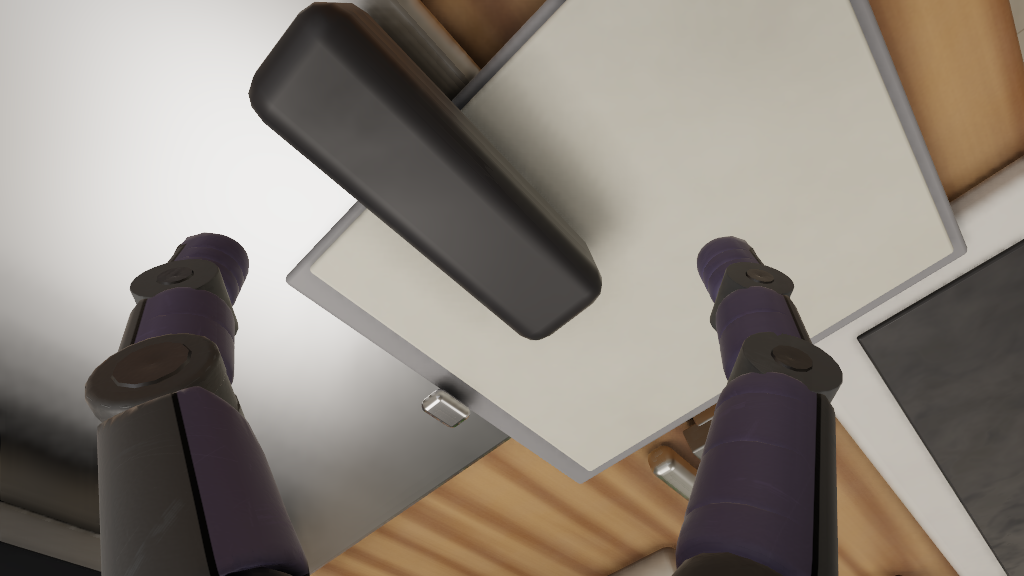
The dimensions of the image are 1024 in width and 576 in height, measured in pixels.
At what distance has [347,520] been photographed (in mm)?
387

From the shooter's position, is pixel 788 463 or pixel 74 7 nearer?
pixel 788 463

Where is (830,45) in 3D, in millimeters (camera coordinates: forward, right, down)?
(202, 141, -107)

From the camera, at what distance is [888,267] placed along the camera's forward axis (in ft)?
0.875

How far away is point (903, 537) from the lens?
0.513 metres

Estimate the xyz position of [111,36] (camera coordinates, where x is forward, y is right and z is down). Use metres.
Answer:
(0.193, -0.169, -0.106)

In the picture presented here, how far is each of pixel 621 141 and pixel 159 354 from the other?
0.646 ft

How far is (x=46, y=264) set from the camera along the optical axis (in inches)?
9.65

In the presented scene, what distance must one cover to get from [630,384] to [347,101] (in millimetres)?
236

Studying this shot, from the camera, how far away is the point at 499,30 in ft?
0.717

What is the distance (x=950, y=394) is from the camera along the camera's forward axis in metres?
0.347

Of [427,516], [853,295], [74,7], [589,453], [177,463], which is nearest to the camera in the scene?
[177,463]

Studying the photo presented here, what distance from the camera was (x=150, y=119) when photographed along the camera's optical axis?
0.211m

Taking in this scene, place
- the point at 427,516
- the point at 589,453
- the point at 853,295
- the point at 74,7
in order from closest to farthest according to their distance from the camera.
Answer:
1. the point at 74,7
2. the point at 853,295
3. the point at 589,453
4. the point at 427,516

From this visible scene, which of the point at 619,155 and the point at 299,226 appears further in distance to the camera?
the point at 299,226

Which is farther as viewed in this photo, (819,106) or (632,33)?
(819,106)

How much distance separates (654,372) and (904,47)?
8.64 inches

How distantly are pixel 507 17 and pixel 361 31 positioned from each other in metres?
0.091

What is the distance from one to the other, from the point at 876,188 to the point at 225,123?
0.328 m

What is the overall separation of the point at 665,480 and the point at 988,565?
0.459 meters

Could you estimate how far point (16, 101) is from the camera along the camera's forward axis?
20.3 centimetres

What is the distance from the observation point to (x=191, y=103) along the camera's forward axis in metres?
0.209

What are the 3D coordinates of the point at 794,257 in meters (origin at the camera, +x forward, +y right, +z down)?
(0.259, 0.160, -0.017)
